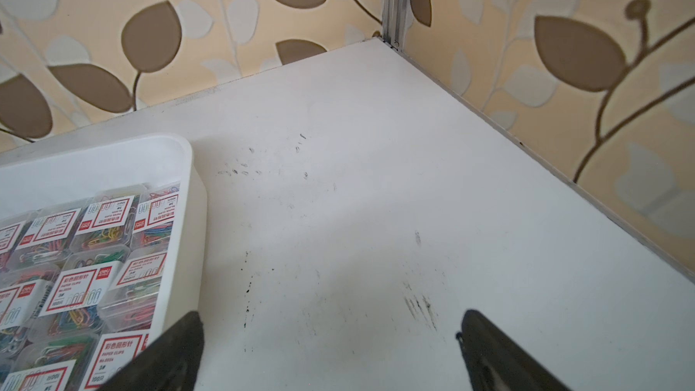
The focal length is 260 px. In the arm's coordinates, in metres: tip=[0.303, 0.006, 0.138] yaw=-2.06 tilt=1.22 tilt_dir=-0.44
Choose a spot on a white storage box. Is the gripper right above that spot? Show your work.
White storage box: pixel (35, 188)
Where the gripper would land: (351, 384)
Gap right in the image: about -0.316 m
Gap up in the image: about 0.144 m
Image right, in the arm's axes = (cos(yaw), sin(yaw)) = (cos(-2.06), sin(-2.06)) = (-0.470, -0.883)
Image up, in the arm's axes = (-sin(yaw), cos(yaw)) = (0.883, -0.470)
Move = gap right * image right + gap up * image up = -0.316 * (-0.470, -0.883) + 0.144 * (0.883, -0.470) = (0.276, 0.211) m
Target = tip + move = (0.303, 0.006) + (0.276, 0.211) = (0.579, 0.217) m
Distance to move = sqrt(0.276^2 + 0.211^2) = 0.347 m
Lined up (within 0.02 m)? 0.347 >= 0.02, so no
